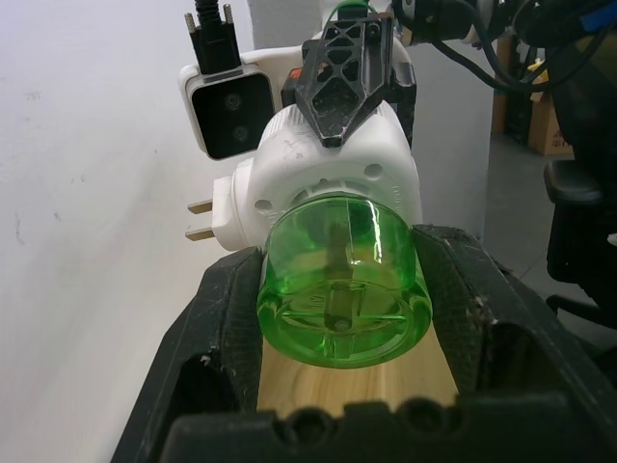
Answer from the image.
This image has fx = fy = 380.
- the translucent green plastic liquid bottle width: 4.1cm
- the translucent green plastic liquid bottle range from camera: 8.9cm
